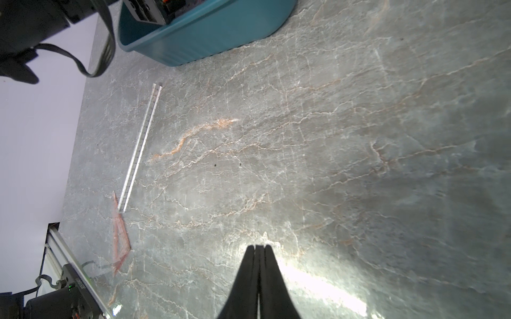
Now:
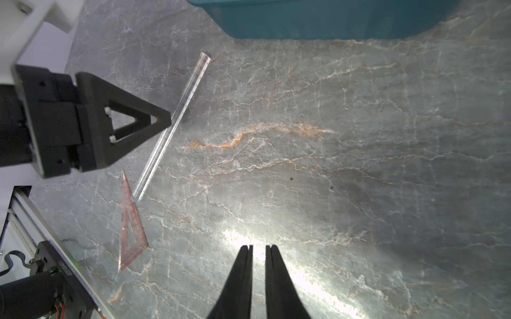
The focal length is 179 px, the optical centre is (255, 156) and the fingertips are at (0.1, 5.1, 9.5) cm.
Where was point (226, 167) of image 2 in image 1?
[175, 168]
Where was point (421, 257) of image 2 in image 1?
[301, 205]
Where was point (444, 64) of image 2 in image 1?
[299, 47]
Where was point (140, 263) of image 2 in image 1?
[126, 265]
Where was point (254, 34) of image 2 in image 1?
[185, 60]
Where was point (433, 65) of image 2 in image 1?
[293, 49]
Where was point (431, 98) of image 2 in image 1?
[294, 74]
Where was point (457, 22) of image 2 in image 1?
[304, 13]
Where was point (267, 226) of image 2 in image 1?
[202, 208]
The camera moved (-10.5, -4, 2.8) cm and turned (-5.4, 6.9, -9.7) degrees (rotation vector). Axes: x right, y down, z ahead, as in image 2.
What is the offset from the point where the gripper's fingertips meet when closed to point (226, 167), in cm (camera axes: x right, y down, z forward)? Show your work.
Same point in image 1: (175, 168)
Lens distortion: small
With the camera's turn undone = (175, 168) rotated by (5.4, -6.9, 9.7) degrees = (148, 135)
Parallax in x = 148 − 226 = -78 px
Pixels from centre = 148 − 255 = -107 px
Depth = (focal length × move right − pixels from centre × move ahead) ÷ parallax = (179 × (-10.5) − (-107) × 2.8) ÷ (-78) = (-1879.5 − (-299.6)) ÷ (-78) = -1579.9 ÷ (-78) = 20.3 cm
Right of the camera = (x − centre x) × depth ÷ focal length = (226 − 255) × 20.3 ÷ 179 = -3.3 cm
Down from the camera = (y − centre y) × depth ÷ focal length = (167 − 156) × 20.3 ÷ 179 = 1.2 cm
From the fingertips = (right, down, depth) − fingertips = (-3.3, 1.2, 20.3) − (0.1, 5.1, 9.5) = (-3.4, -3.9, 10.8) cm
Would closing now pinch that exact spot? no
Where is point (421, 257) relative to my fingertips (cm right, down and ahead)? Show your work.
Same point in image 1: (301, 205)
Lens distortion: small
With the camera's turn undone = (301, 205) rotated by (5.4, -6.9, 9.7) degrees = (271, 191)
Parallax in x = 271 − 421 = -150 px
Pixels from centre = 271 − 255 = 16 px
Depth = (focal length × move right − pixels from centre × move ahead) ÷ parallax = (179 × (-10.5) − 16 × 2.8) ÷ (-150) = (-1879.5 − 44.8) ÷ (-150) = -1924.3 ÷ (-150) = 12.8 cm
Right of the camera ≈ 11.9 cm
Down from the camera ≈ 6.8 cm
From the fingertips = (right, down, depth) − fingertips = (11.9, 6.8, 12.8) − (0.1, 5.1, 9.5) = (11.8, 1.7, 3.3) cm
Would closing now pinch that exact spot? no
